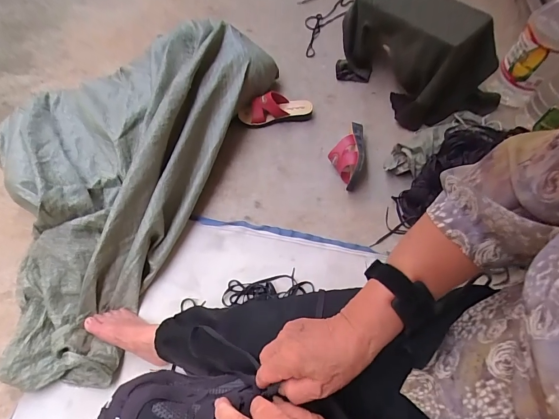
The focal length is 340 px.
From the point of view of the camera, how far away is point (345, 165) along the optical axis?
957 mm

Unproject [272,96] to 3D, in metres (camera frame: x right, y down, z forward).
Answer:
(-0.024, -0.362, 1.086)

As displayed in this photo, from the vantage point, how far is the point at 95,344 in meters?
0.722

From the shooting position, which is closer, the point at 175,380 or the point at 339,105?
the point at 175,380

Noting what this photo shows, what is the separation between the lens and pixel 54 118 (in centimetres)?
92.2

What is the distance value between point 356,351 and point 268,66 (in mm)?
1079

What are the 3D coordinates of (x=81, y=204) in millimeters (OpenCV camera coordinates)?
(-457, -12, 766)

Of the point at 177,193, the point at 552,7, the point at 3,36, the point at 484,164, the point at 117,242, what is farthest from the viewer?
the point at 3,36

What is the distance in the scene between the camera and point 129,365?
2.376 feet

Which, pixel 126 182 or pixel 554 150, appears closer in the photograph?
pixel 554 150

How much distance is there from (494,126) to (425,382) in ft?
2.780

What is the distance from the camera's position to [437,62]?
1.068m

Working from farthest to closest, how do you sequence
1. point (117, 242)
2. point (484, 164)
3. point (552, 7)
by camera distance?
point (552, 7)
point (117, 242)
point (484, 164)

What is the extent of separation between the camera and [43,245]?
0.738 metres

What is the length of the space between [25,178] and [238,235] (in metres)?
0.519

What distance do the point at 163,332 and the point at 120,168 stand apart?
0.449 m

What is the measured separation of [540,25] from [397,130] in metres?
0.455

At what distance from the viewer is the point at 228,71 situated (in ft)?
3.331

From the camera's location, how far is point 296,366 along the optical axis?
298mm

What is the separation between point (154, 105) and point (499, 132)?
932mm

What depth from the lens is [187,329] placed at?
50.9 centimetres

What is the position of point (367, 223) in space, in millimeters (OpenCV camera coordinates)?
(234, 38, 907)

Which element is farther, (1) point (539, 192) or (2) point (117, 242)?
(2) point (117, 242)
